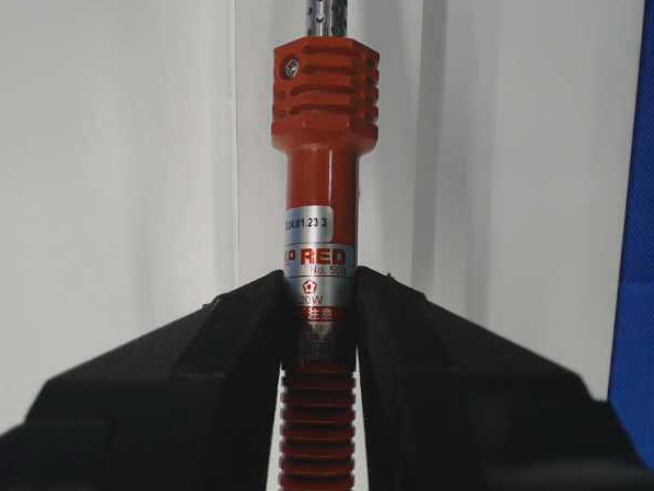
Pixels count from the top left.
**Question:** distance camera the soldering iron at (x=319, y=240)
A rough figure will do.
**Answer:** The depth is 15 centimetres.

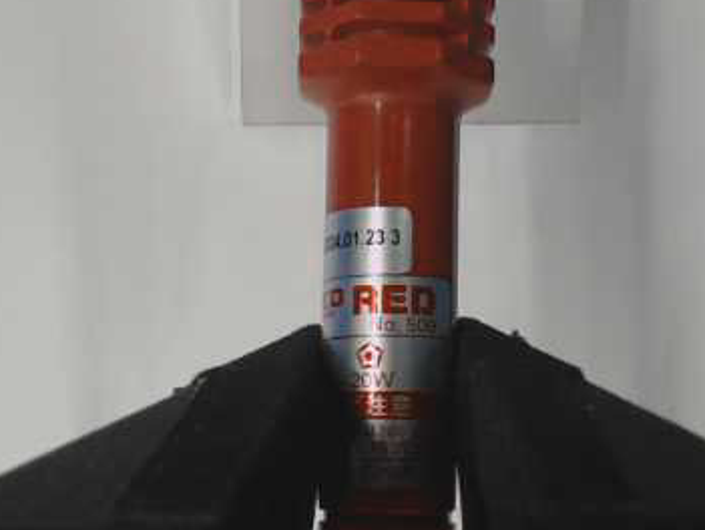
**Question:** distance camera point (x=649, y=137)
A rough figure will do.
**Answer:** The depth is 24 centimetres.

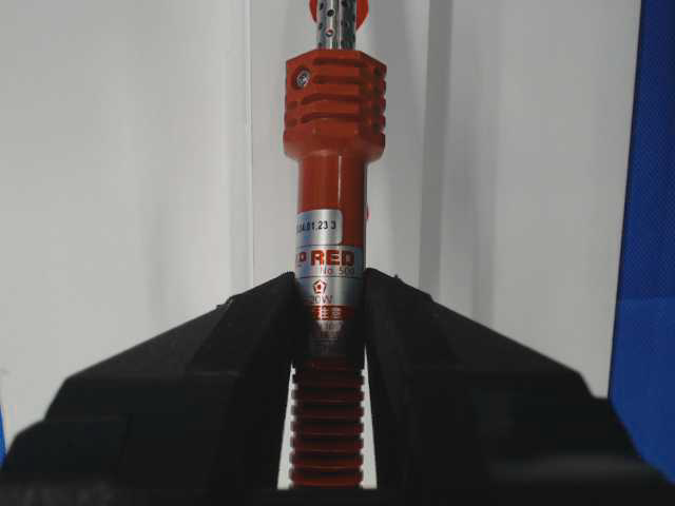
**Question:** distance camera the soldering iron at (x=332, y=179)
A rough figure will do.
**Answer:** The depth is 15 centimetres.

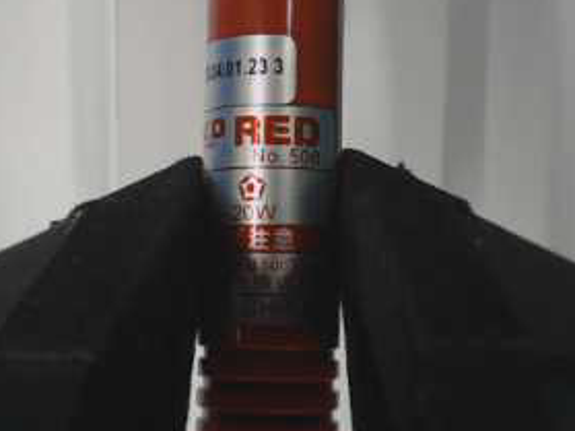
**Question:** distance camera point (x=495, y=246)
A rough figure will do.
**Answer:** The depth is 11 centimetres.

